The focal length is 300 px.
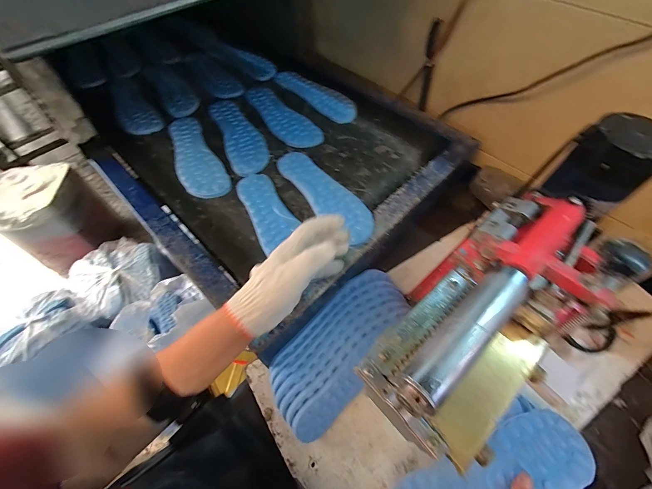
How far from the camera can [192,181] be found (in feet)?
1.811

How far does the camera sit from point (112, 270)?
99.9 cm

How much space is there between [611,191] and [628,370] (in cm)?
31.1

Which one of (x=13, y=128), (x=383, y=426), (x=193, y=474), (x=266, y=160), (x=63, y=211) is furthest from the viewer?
(x=13, y=128)

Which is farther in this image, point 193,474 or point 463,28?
point 463,28

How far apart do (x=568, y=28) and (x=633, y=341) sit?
0.517m

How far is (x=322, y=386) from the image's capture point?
422 mm

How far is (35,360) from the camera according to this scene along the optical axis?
87.6 cm

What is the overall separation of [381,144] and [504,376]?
0.481m

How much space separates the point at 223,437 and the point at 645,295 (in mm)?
766

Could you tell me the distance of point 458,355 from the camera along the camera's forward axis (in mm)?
249

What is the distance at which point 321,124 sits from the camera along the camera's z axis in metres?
0.673

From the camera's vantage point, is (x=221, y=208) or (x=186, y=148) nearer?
(x=221, y=208)

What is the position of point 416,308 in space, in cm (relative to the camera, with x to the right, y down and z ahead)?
(9.9, 7.0, 32.4)

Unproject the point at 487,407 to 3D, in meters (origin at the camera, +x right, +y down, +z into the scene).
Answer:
(0.147, 0.149, 0.270)

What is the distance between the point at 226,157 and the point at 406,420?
53.6cm

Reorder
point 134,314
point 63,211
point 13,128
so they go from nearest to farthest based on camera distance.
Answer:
1. point 134,314
2. point 63,211
3. point 13,128

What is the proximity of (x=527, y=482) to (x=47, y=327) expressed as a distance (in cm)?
119.8

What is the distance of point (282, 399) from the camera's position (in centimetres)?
41.4

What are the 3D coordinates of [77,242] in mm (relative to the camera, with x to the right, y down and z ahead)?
(-928, -7, 1103)

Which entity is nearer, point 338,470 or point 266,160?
point 338,470

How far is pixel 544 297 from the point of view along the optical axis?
0.308 metres

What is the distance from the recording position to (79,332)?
92.7cm
